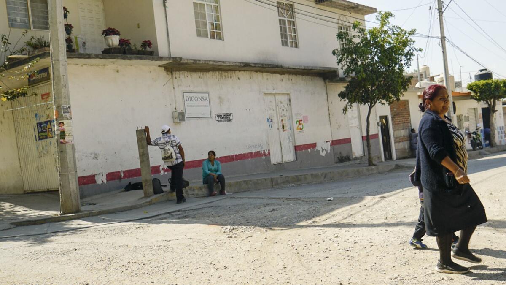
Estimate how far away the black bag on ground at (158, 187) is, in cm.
1144.5
